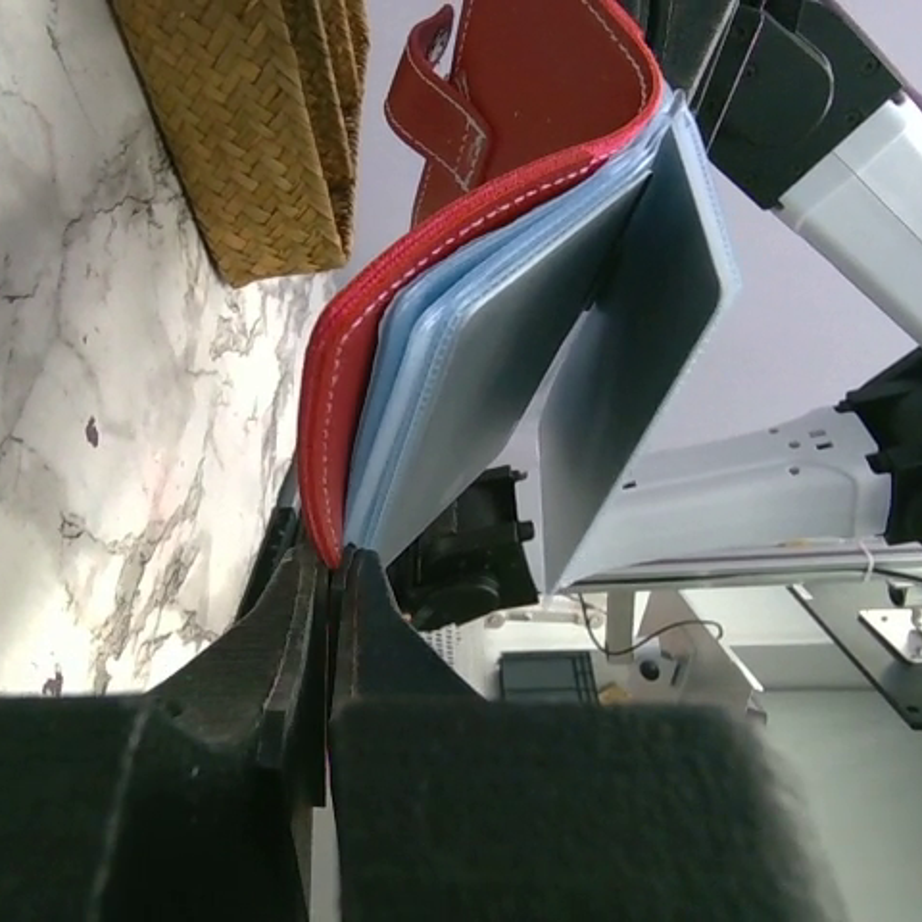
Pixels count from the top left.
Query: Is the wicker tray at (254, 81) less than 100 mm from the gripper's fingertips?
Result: No.
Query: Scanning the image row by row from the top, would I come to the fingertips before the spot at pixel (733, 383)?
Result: No.
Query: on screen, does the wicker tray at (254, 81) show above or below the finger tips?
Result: Above.
